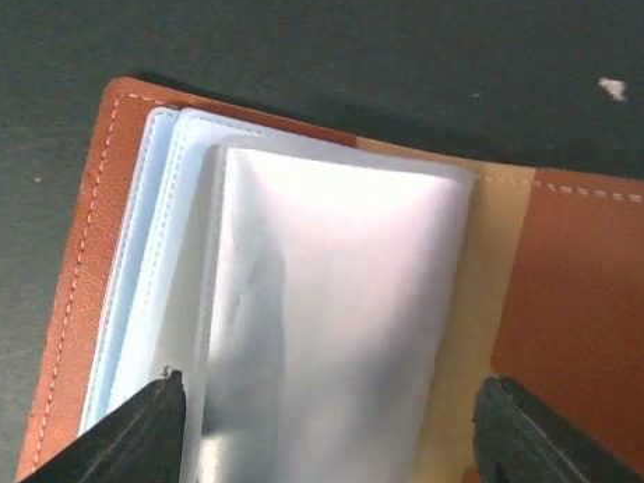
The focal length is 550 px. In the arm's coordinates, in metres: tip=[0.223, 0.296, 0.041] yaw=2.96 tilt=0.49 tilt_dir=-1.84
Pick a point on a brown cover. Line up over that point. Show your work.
Brown cover: at (616, 293)
Going straight down, the gripper lands at: (329, 387)
Gap right in the picture ≈ 0.047 m
Gap up in the picture ≈ 0.020 m
Picture right, in the arm's axes = (cos(yaw), sin(yaw)) = (cos(2.96), sin(2.96)) = (-0.984, 0.181)
Picture up, in the arm's axes = (-sin(yaw), cos(yaw)) = (-0.181, -0.984)
Move = gap right × picture right + gap up × picture up = 0.047 × (-0.984, 0.181) + 0.020 × (-0.181, -0.984) = (-0.050, -0.011) m
Target = tip + move = (0.223, 0.296) + (-0.050, -0.011) = (0.173, 0.285) m
Length of the move = √((-0.050)² + (-0.011)²) = 0.051 m
Lined up already (within 0.02 m)? 0.051 ≥ 0.02, so no
